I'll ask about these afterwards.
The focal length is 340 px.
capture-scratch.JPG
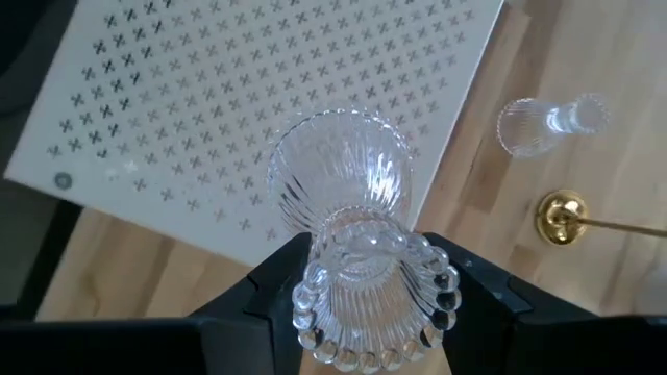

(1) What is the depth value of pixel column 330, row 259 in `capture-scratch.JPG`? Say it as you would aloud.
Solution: Three inches
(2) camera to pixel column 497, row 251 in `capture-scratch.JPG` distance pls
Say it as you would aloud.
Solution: Sixteen inches
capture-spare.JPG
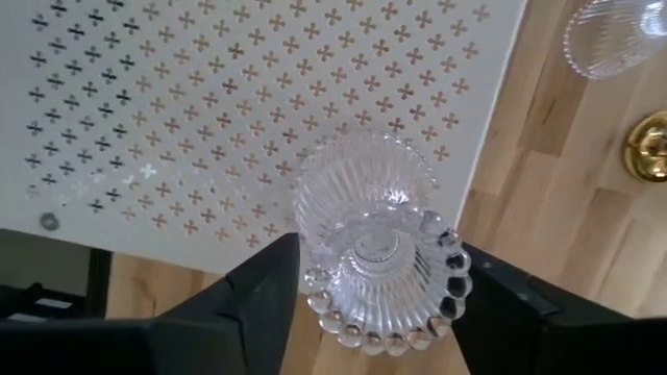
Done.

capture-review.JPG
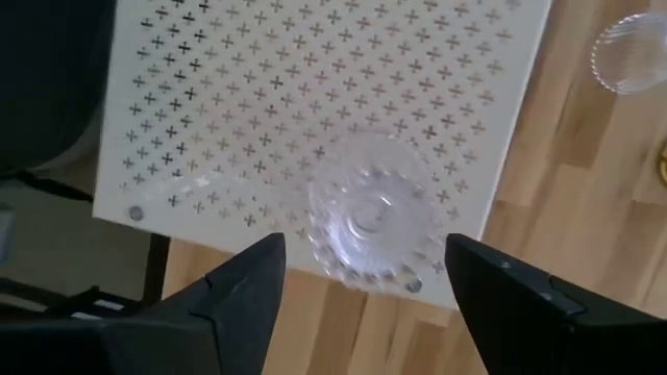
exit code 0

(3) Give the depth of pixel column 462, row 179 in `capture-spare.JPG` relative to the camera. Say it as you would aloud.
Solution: Seven inches
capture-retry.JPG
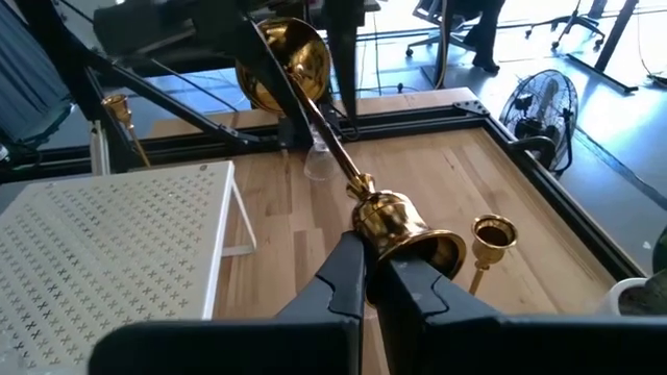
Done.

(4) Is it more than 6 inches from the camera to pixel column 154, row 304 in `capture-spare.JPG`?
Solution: Yes
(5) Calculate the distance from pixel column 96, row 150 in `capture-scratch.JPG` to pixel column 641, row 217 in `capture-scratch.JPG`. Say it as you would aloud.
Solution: Twenty-two inches
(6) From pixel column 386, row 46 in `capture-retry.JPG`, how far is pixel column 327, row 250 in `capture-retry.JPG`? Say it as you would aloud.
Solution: One hundred thirty-six inches
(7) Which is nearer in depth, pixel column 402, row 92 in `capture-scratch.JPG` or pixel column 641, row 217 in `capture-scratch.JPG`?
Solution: Pixel column 402, row 92 in `capture-scratch.JPG`
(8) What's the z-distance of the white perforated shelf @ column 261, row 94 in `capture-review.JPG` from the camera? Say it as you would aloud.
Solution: Eight inches
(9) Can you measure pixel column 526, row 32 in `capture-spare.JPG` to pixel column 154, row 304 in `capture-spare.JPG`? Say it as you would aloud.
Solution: Eighteen inches
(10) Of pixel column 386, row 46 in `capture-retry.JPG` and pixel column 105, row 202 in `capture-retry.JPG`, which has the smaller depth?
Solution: Pixel column 105, row 202 in `capture-retry.JPG`
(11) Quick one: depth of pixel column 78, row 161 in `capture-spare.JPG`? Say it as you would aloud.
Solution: Seven inches
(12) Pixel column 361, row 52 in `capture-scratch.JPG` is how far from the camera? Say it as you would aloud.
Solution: Nine inches
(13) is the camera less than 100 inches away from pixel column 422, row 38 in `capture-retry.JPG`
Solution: No
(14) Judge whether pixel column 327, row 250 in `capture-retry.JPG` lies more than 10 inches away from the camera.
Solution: Yes
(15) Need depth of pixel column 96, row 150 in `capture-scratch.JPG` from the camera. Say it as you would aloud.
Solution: Eight inches
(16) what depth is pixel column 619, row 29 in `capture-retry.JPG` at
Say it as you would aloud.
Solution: One hundred ten inches
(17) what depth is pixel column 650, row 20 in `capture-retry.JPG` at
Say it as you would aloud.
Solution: One hundred thirty-two inches
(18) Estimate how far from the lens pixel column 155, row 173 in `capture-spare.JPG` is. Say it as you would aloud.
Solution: Seven inches
